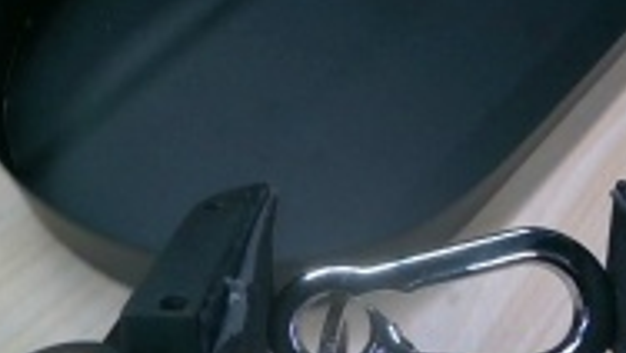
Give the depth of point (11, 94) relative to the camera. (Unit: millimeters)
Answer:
It's roughly 214 mm from the lens.
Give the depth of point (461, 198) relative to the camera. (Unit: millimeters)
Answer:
It's roughly 165 mm from the lens.
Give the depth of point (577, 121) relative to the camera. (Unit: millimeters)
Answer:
It's roughly 214 mm from the lens.
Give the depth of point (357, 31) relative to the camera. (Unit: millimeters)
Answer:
It's roughly 229 mm from the lens.
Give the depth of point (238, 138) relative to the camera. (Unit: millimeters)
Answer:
It's roughly 208 mm from the lens.
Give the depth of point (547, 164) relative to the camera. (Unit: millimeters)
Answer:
It's roughly 206 mm from the lens.
